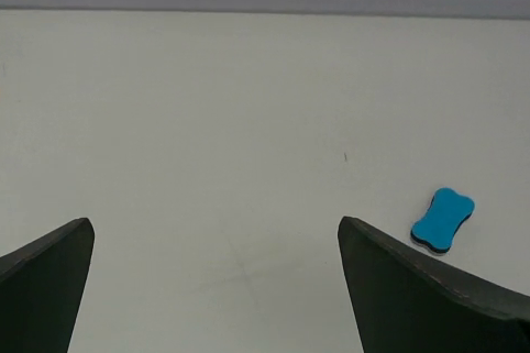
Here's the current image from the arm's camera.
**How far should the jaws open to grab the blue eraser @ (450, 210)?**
Probably around 0.033 m.

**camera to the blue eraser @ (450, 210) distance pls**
Roughly 0.448 m from the viewpoint.

